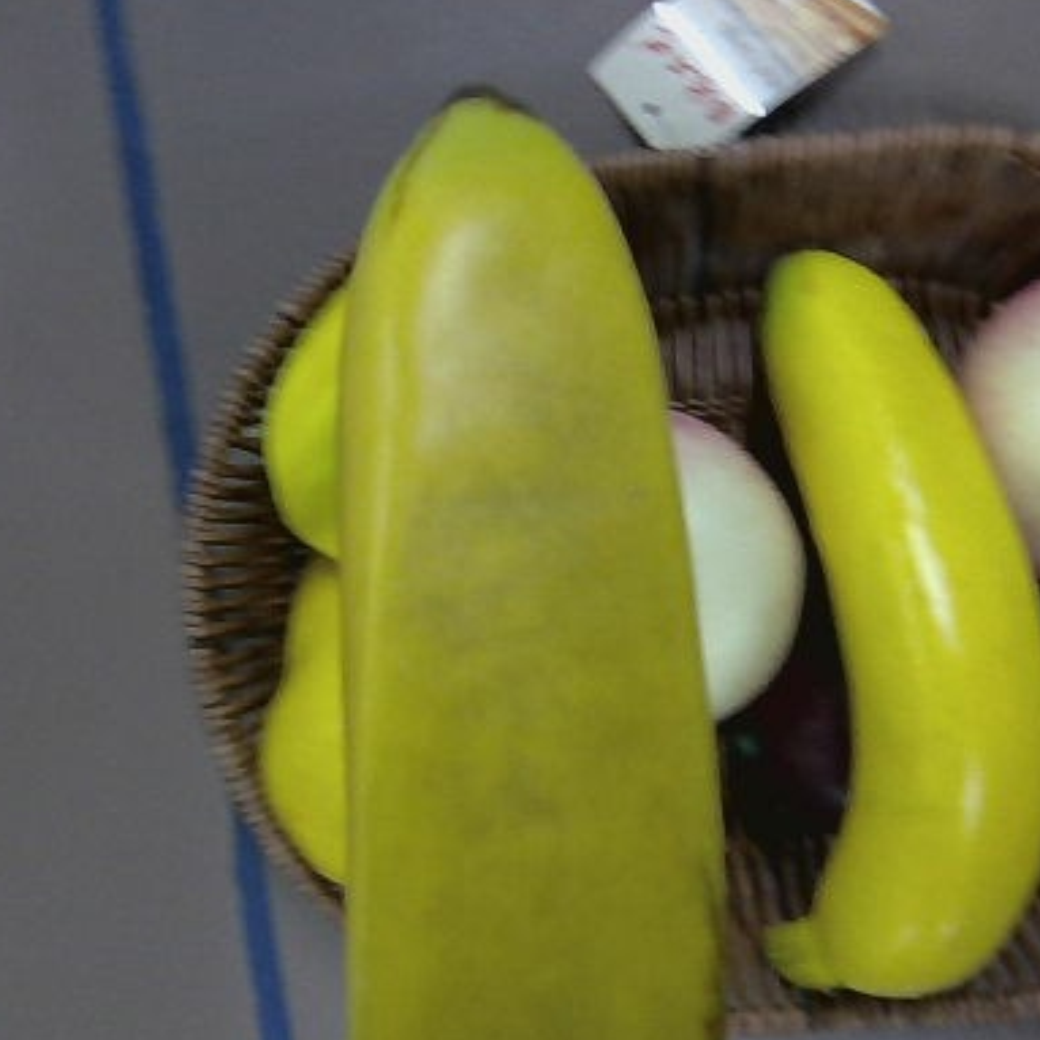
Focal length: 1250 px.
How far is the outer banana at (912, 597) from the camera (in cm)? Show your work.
Physical span ≈ 15.9 cm
Endpoints: (911, 313), (914, 994)
Span in the image = √((914 − 911)² + (994 − 313)²) = 681 px
Distance from the camera = focal length × physical span / span in the image = 1250 × 15.9 / 681 = 29.2 cm
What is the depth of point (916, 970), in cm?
28.1
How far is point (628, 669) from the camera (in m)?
0.129
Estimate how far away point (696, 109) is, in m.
0.353
